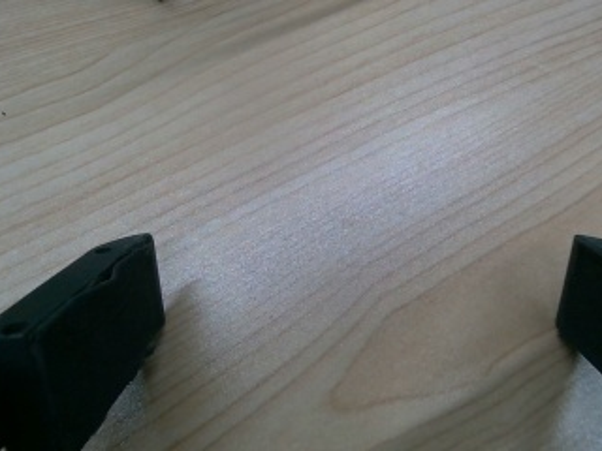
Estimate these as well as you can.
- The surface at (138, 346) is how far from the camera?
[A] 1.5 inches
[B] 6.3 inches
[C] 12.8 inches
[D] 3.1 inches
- [D] 3.1 inches
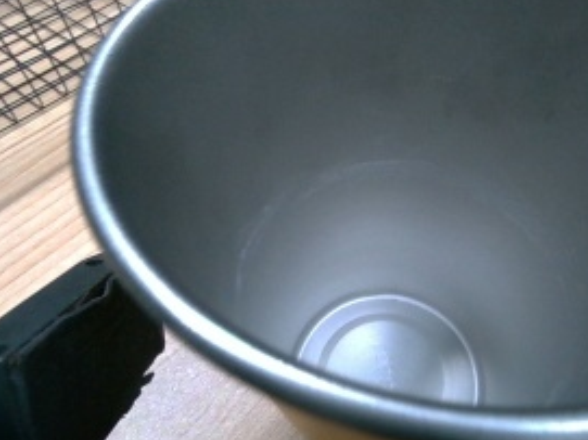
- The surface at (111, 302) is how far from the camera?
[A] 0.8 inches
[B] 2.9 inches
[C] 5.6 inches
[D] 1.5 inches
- [B] 2.9 inches
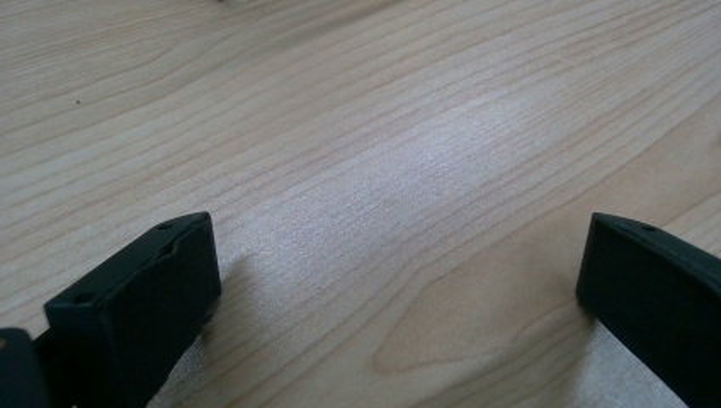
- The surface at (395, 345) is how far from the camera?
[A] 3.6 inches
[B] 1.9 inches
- [A] 3.6 inches
